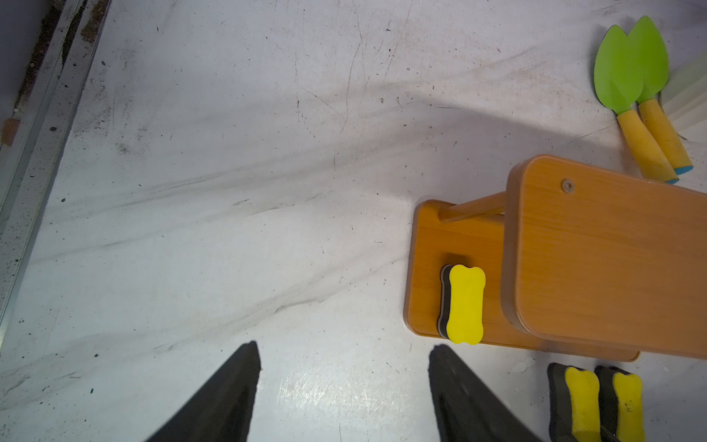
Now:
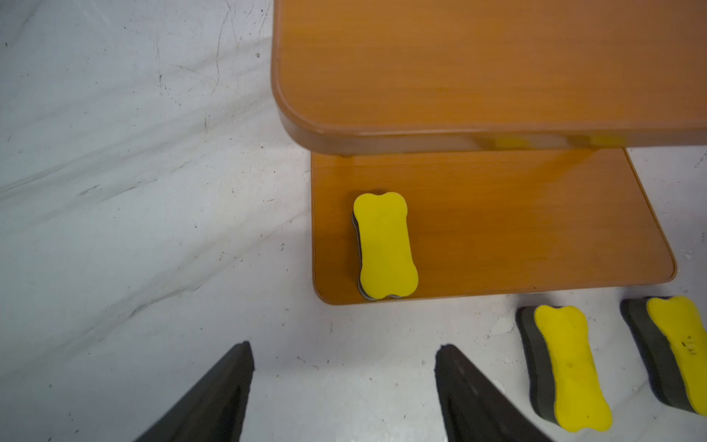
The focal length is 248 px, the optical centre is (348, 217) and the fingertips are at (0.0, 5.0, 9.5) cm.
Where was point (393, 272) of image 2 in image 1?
[468, 326]
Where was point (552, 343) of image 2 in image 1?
[574, 395]
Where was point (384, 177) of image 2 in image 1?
[469, 246]
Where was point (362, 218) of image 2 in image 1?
[454, 283]
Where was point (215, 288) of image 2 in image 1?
[335, 303]
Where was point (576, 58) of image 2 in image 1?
[673, 310]
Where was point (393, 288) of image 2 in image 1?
[466, 338]
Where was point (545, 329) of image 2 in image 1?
[571, 385]
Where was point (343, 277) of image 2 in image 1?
[427, 317]
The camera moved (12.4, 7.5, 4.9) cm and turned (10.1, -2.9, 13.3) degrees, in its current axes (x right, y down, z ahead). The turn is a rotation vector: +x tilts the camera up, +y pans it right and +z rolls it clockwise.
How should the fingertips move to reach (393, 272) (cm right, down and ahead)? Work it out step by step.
Same point in image 1: (468, 326)
Lens distortion: small
Corrected for the turn = (468, 326) rotated by (-10.1, 2.9, -13.3) degrees = (526, 350)
Disparity in x = 526 - 393 = 133 px
Pixels from centre = 526 - 348 = 178 px
Depth = (focal length · move right - pixels from centre · move ahead) / disparity = (248 · 12.4 - 178 · 4.9) / 133 = (3075.2 - 872.2) / 133 = 2203 / 133 = 16.6 cm
Right of the camera ≈ 3.0 cm
Down from the camera ≈ 3.4 cm
From the fingertips = (right, down, depth) - fingertips = (3.0, 3.4, 16.6) - (0.0, 5.0, 9.5) = (3.0, -1.6, 7.1) cm
Between the fingers? no
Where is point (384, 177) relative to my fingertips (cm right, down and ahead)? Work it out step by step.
Same point in image 1: (469, 246)
Lens distortion: small
Corrected for the turn = (469, 246) rotated by (-10.1, 2.9, -13.3) degrees = (497, 260)
Disparity in x = 497 - 384 = 113 px
Pixels from centre = 497 - 348 = 149 px
Depth = (focal length · move right - pixels from centre · move ahead) / disparity = (248 · 12.4 - 149 · 4.9) / 113 = (3075.2 - 730.1) / 113 = 2345.1 / 113 = 20.8 cm
Right of the camera ≈ 3.0 cm
Down from the camera ≈ -3.1 cm
From the fingertips = (right, down, depth) - fingertips = (3.0, -3.1, 20.8) - (0.0, 5.0, 9.5) = (3.0, -8.1, 11.3) cm
Between the fingers? no
